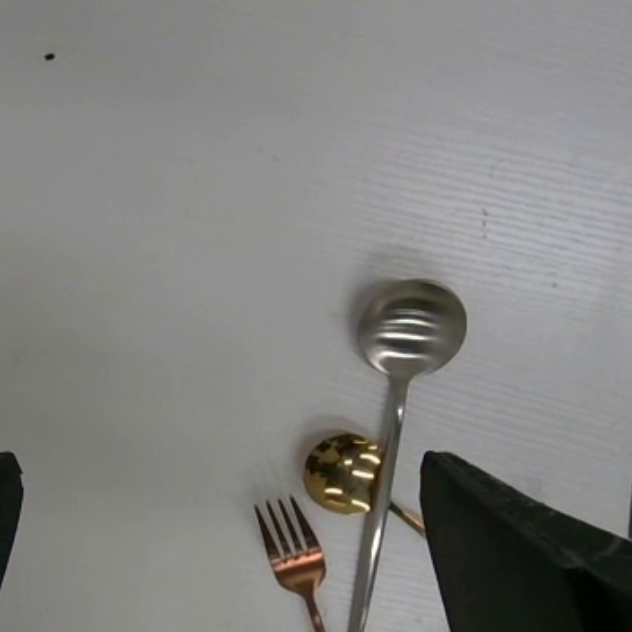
(1) With a horizontal ruler's zero at the left edge of the photo, which has the larger reading, the silver spoon @ (413, 322) or the gold fork @ (295, 552)?
Options: the silver spoon | the gold fork
Solution: the silver spoon
(2) In image coordinates where y increases downward, which object has the bigger y value: the silver spoon @ (413, 322) or the gold spoon @ (342, 465)?
Options: the silver spoon | the gold spoon
Solution: the gold spoon
(3) If this image were projected onto a thin translucent screen, which side of the silver spoon @ (413, 322) would the gold fork @ (295, 552) seem to be on, right or left, to someone standing behind the screen?
Options: right | left
Solution: right
